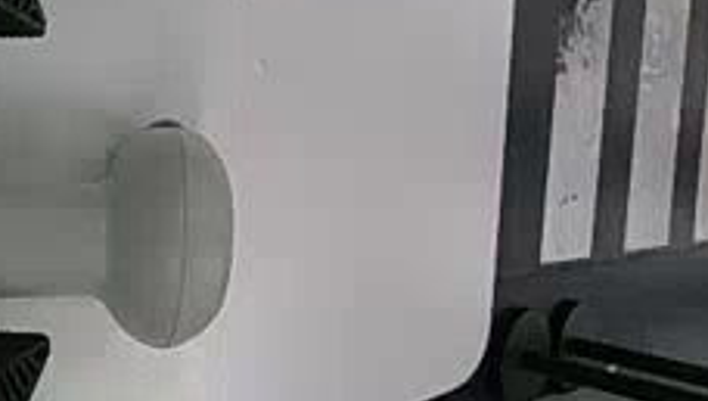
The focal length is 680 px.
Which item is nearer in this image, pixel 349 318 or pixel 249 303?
pixel 249 303

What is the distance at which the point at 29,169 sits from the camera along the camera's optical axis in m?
0.212

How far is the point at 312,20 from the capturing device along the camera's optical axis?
30.7 centimetres

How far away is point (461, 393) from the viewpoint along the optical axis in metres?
1.954

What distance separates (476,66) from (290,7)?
160 mm

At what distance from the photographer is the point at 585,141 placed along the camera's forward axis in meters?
2.428

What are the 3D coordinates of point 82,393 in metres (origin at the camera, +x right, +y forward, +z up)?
(-0.098, 0.235, -0.070)

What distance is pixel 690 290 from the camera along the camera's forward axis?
3577mm

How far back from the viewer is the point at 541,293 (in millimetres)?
2291

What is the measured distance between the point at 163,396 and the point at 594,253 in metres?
2.510

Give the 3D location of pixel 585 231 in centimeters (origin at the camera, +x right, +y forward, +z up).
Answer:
(80.8, 250.2, -10.8)

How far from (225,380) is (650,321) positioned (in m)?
3.203

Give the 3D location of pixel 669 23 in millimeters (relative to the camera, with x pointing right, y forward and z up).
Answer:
(1311, 2969, 748)

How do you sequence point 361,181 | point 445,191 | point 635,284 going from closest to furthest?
point 361,181 → point 445,191 → point 635,284

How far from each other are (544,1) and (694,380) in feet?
4.118

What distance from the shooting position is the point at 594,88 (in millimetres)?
2446

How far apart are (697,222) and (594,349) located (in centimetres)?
150.3

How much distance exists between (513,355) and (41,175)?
2.024 m

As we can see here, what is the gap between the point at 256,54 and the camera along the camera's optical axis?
0.929 feet

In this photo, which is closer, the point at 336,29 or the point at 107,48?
the point at 107,48

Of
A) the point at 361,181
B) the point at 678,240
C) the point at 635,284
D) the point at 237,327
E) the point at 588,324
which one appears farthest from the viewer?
the point at 678,240

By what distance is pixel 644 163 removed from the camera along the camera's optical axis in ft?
9.487

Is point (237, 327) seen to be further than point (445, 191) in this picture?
No
